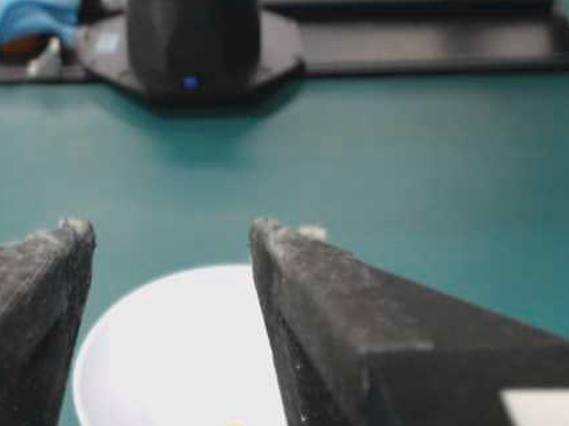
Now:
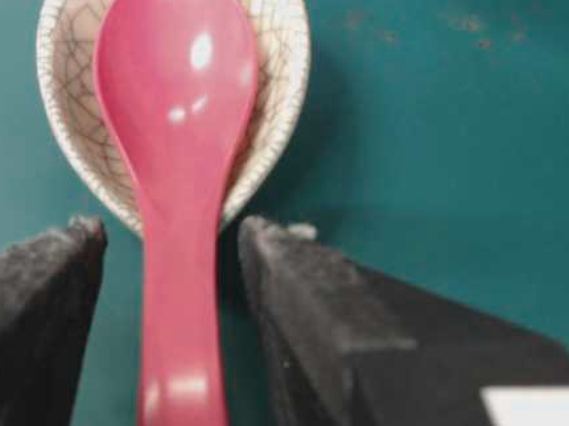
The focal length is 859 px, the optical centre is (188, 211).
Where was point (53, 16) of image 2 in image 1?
out of view
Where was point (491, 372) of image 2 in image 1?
on the gripper
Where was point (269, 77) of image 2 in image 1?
out of view
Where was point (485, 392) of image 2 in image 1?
on the gripper
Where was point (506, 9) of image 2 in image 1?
out of view
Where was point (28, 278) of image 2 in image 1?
on the gripper
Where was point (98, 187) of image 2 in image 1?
out of view
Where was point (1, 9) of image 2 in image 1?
out of view
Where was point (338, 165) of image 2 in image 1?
out of view
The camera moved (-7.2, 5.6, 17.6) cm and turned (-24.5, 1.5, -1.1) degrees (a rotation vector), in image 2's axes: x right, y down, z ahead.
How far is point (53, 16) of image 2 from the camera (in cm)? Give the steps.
Match in image 1: out of view, so can't triangulate
Depth ~ 20.1 cm
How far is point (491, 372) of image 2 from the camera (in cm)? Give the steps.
Match in image 1: it moves with the camera, so can't triangulate
Depth ~ 8.3 cm
